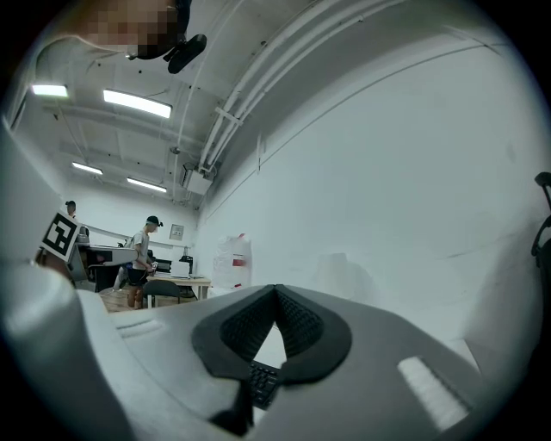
depth check: the point at (162, 276) beyond the point at (182, 116)? True or false?
false
Distance of the point at (186, 200) relative to the point at (162, 241)?
approximately 1.74 metres
Can you tell me which is farther away, the point at (204, 259) or the point at (180, 235)?
the point at (180, 235)
Compare the point at (267, 155) with the point at (162, 241): which one is closer to the camera?
the point at (267, 155)
What's the depth to the point at (186, 200)?
approximately 4.23 metres
If you stretched a string from the point at (180, 235) straight to the point at (182, 116), how long would it be?
approximately 3.92 metres
Between the point at (267, 155) and the point at (204, 259), how far is it?
approximately 2.55 metres
